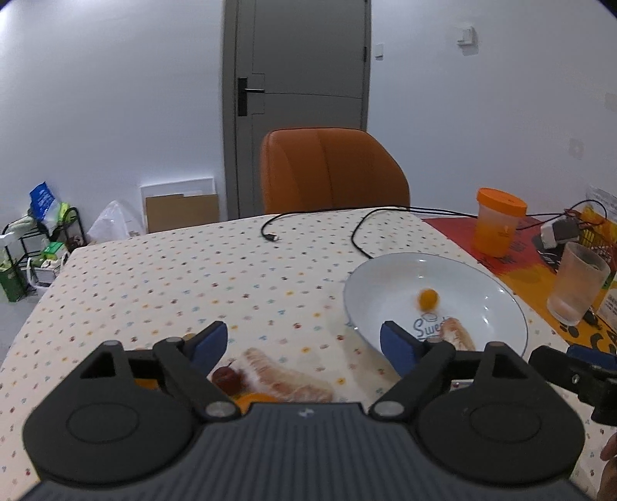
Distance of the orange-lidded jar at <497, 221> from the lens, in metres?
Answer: 0.413 m
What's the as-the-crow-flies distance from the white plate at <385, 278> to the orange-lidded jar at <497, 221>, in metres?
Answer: 0.264 m
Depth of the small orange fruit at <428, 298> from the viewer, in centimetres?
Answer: 30.3 cm
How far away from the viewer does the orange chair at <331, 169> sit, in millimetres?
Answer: 738 mm
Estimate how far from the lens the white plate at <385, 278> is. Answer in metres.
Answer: 0.333 m
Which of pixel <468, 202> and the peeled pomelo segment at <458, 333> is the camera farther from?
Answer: Pixel <468, 202>
